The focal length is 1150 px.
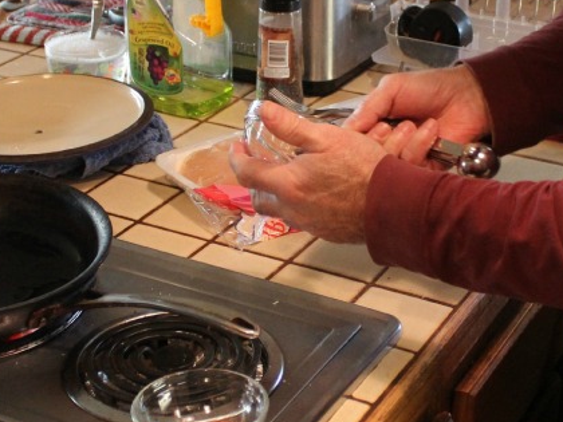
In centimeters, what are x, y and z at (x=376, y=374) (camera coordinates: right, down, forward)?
(8, 14, 97)

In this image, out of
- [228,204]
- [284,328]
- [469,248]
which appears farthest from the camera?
[228,204]

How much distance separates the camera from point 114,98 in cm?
138

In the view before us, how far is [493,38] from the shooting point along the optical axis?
1.61 m

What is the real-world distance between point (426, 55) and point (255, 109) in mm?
446

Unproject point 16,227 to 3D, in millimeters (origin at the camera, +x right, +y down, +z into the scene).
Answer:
(-251, 15, 1106)

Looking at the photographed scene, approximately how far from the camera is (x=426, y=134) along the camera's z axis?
1.11 m

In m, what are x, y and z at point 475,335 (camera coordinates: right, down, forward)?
(0.19, 0.12, 1.11)

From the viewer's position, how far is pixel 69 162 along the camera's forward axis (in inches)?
49.8

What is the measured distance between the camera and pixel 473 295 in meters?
1.10

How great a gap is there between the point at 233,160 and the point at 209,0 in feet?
1.68

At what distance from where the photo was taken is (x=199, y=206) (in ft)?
3.99

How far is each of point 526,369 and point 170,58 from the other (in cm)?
58

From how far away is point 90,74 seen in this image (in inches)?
58.0

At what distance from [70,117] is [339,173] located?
0.53 m

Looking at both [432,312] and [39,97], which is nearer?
[432,312]

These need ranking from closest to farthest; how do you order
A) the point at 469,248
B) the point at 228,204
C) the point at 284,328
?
the point at 469,248
the point at 284,328
the point at 228,204

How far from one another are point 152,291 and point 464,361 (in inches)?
12.0

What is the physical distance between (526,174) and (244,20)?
18.6 inches

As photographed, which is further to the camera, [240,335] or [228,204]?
[228,204]

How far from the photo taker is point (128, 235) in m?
1.18

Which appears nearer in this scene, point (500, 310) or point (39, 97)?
point (500, 310)

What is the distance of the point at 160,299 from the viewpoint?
1022 mm
